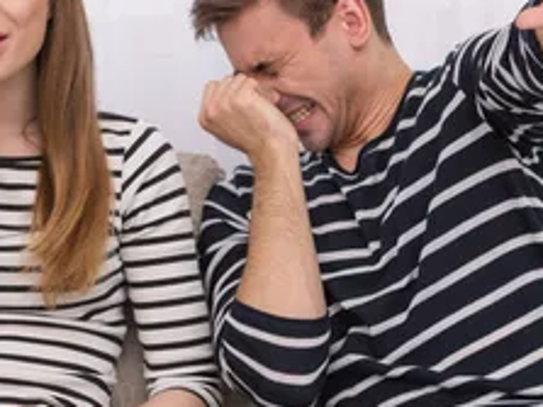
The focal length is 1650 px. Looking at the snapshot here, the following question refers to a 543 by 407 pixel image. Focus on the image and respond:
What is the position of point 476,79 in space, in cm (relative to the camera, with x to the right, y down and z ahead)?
(22, -14, 184)

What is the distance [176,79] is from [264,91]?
486mm

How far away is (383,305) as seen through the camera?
1.90 m

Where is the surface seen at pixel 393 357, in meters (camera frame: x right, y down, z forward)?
(0.14, 0.17, 1.88)

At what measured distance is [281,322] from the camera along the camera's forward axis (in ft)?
6.03

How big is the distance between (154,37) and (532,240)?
0.78 metres

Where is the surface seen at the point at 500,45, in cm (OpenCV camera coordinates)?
(24, -17, 178)

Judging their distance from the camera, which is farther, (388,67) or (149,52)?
(149,52)

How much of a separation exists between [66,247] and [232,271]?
0.20m

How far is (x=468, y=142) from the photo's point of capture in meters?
1.90

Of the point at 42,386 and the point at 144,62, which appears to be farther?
the point at 144,62

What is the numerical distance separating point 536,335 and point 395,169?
0.83ft

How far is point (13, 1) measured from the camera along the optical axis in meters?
1.89

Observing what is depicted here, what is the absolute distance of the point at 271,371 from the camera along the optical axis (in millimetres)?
1845

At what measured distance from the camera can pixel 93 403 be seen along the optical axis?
1965mm

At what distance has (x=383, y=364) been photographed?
1885 mm

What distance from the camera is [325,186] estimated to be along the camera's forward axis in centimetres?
199

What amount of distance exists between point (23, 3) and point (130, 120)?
0.23 metres

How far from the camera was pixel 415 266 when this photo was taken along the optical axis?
1.90m

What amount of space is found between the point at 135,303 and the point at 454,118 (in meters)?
0.44

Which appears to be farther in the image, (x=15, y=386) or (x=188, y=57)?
(x=188, y=57)
